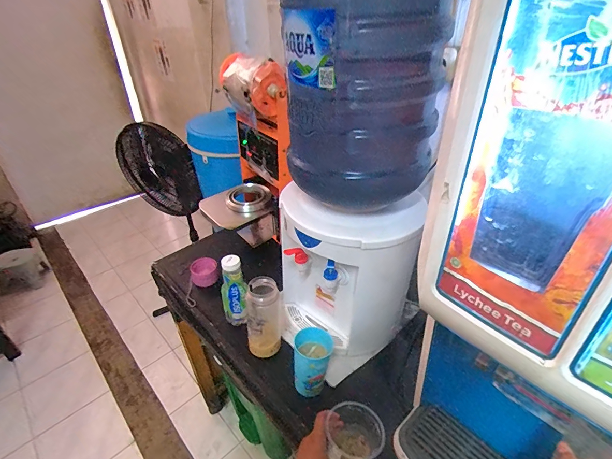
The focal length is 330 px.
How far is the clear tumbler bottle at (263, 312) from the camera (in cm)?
72.4
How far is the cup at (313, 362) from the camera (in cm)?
65.6
